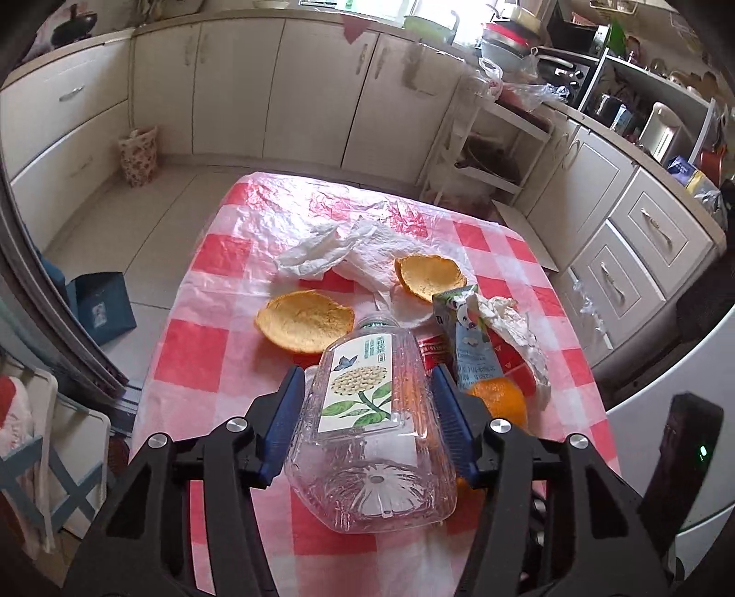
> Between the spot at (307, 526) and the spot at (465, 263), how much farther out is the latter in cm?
22.4
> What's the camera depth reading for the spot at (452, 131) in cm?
97.2
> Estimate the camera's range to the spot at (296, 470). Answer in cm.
8.1
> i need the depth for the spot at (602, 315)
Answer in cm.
62.3
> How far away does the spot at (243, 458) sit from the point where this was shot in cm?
6.3
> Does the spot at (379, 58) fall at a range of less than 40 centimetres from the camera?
Nope
